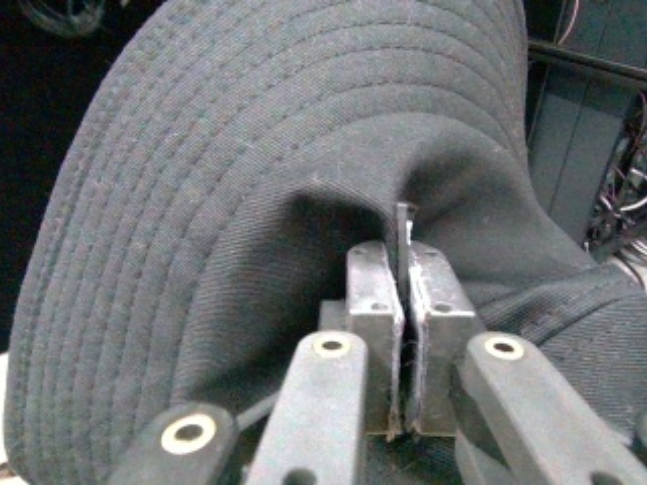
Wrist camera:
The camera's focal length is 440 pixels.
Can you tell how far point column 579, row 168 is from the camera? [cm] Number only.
122.9
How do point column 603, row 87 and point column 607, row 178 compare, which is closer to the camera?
point column 603, row 87
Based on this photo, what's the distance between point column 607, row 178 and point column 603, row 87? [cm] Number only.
32.2
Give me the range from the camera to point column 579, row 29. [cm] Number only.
108.7
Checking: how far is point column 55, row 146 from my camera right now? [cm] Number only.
96.4
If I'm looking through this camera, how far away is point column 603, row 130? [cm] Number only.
113.9
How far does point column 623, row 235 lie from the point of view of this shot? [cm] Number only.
146.0
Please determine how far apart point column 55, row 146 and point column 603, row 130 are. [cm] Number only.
134.1
